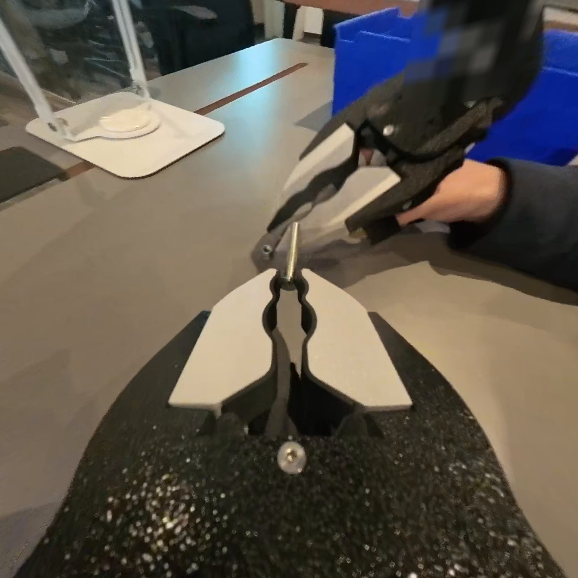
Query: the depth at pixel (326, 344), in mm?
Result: 81
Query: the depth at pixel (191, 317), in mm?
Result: 180
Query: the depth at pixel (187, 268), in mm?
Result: 205
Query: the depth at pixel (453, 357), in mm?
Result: 172
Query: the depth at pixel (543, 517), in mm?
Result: 125
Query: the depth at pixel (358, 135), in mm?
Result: 172
